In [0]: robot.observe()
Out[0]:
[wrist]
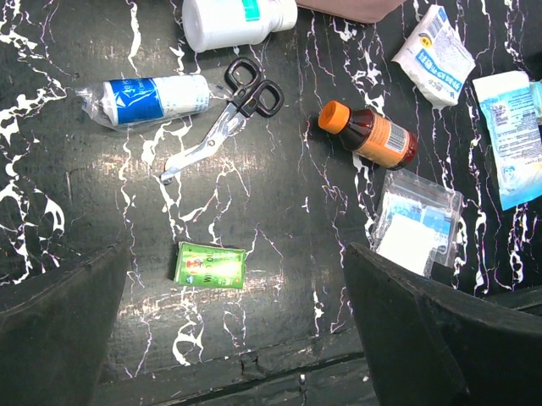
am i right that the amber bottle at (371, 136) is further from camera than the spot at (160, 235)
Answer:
Yes
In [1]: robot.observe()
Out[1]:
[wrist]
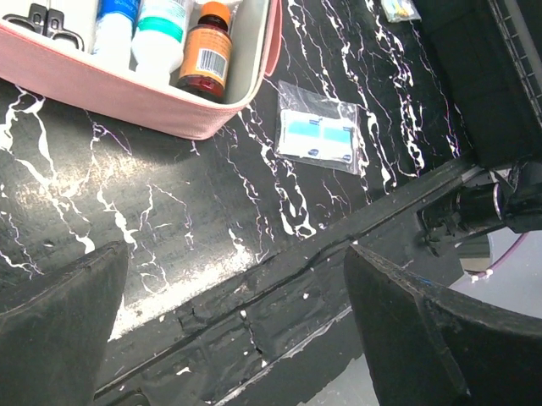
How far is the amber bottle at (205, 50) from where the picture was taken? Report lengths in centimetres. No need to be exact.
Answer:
32
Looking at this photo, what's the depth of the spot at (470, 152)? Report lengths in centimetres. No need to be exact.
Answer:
62
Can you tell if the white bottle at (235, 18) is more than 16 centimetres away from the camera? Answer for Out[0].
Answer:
Yes
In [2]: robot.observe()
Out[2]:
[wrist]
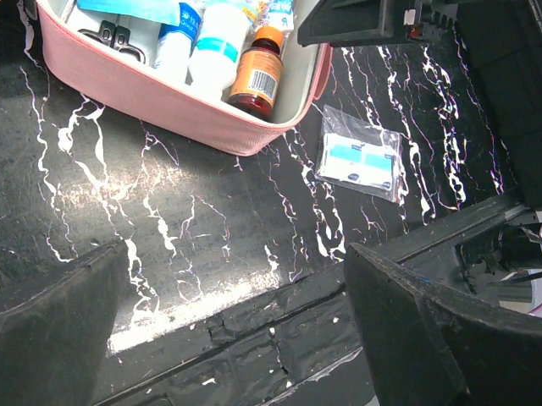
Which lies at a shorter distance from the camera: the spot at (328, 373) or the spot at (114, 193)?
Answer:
spot at (114, 193)
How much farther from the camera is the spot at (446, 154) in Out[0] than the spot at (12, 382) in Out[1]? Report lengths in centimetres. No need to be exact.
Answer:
40
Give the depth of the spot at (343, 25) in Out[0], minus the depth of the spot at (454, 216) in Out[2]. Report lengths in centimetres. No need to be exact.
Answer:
-12
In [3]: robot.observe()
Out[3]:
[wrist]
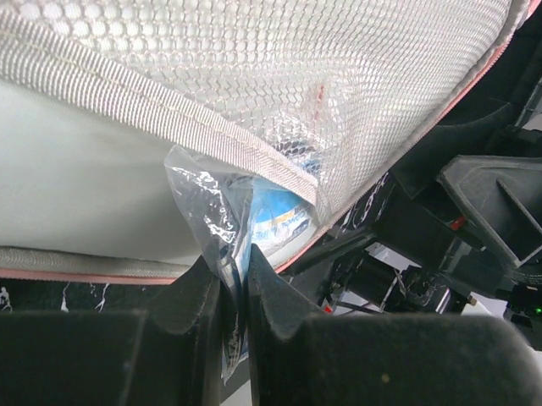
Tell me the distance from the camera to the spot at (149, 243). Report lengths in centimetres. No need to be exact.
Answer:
14
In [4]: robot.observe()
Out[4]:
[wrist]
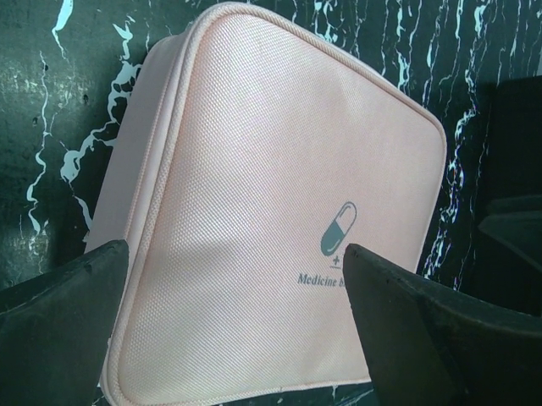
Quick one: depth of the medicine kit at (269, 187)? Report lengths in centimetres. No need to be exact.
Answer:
20
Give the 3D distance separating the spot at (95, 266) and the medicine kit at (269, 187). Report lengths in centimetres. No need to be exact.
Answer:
10
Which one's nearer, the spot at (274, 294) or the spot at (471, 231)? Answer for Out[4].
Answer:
spot at (274, 294)
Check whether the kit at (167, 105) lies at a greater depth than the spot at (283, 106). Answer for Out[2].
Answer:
No
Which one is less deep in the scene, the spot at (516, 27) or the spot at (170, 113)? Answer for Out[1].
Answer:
spot at (170, 113)
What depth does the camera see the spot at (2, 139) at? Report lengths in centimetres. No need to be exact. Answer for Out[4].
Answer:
20
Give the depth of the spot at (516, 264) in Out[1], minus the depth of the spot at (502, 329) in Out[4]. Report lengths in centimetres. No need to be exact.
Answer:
57
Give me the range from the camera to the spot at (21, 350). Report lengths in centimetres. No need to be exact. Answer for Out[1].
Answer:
7
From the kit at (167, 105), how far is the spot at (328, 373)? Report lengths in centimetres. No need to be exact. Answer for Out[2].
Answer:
31
